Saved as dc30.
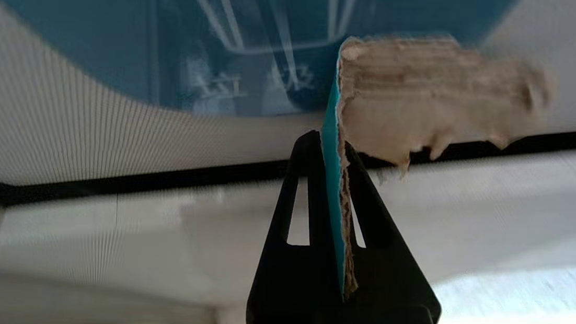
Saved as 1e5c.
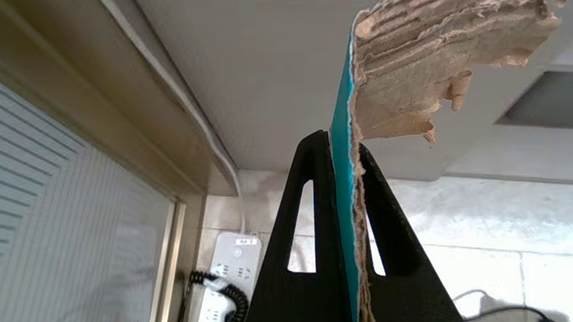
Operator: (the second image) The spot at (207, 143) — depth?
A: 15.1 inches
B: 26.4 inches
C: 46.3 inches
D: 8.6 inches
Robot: B
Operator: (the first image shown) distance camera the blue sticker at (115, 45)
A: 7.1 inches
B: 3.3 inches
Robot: B
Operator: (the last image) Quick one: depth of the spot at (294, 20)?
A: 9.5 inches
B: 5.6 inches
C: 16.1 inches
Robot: C
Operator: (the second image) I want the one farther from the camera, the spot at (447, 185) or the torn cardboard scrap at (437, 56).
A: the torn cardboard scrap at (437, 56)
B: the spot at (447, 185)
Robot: B
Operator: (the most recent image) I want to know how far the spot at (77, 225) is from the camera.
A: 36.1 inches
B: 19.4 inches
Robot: B
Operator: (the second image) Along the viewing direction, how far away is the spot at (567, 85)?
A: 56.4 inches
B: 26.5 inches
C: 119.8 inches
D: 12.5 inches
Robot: B
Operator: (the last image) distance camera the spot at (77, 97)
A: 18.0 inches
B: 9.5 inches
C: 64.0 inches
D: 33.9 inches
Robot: A
